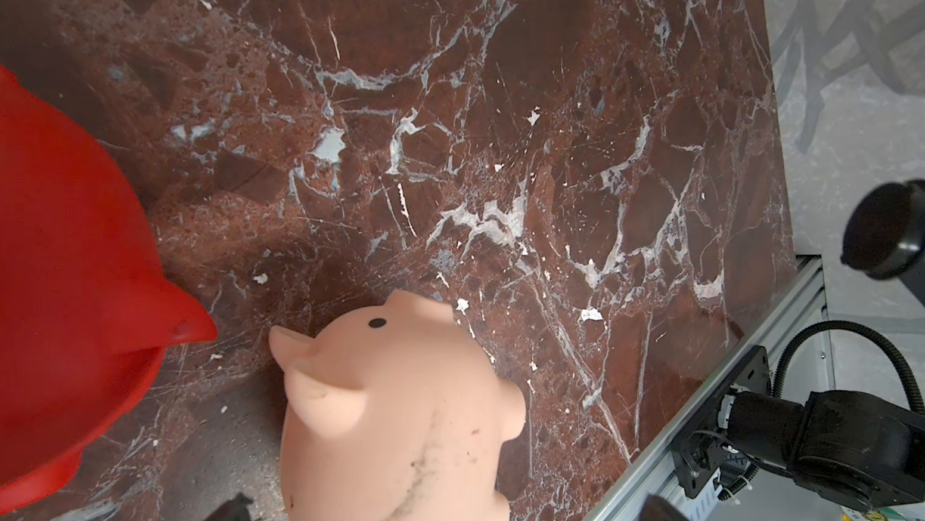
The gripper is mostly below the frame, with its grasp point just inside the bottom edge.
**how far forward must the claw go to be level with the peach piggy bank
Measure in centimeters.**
5.2

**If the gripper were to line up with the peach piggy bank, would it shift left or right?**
left

